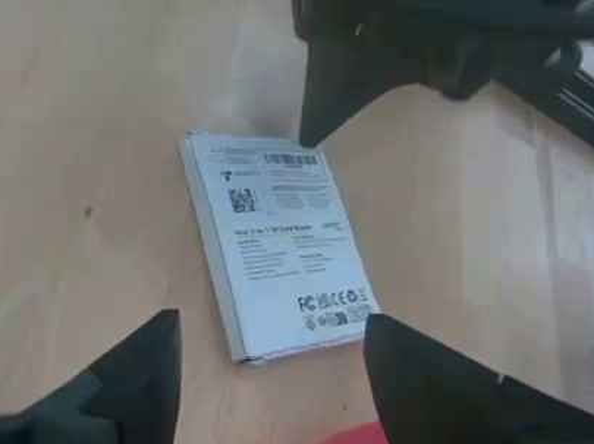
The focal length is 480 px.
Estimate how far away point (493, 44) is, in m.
0.16
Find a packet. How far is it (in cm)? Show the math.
Location: (275, 241)
Edges: (255, 138), (309, 350)
Apparent size = √((309 − 255)² + (350 − 138)²) = 219 px
True size ≈ 11.3 cm
Depth = focal length × true size / apparent size = 480 × 11.3 / 219 = 24.8 cm
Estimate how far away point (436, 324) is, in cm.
28.8
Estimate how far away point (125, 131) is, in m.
0.24
